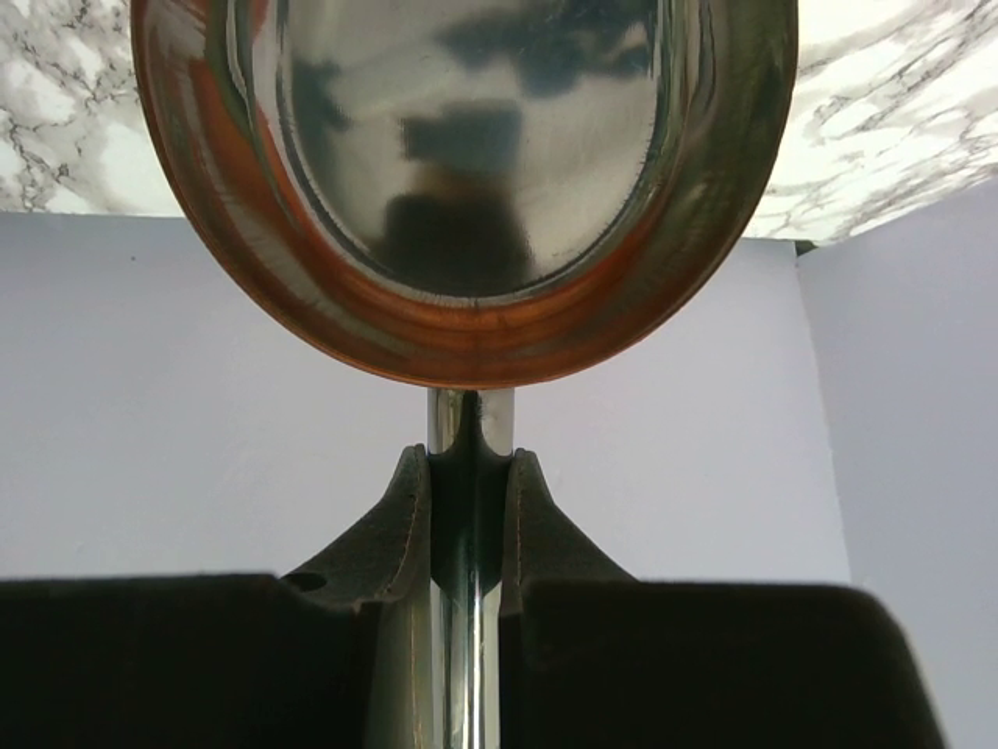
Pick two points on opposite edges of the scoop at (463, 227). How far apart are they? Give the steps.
True size ≈ 10.5 cm
Edges: (195, 227), (743, 227)
Size in the image = 743 − 195 = 548 px
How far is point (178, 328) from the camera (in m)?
0.42
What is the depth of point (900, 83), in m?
0.32
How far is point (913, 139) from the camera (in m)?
0.39
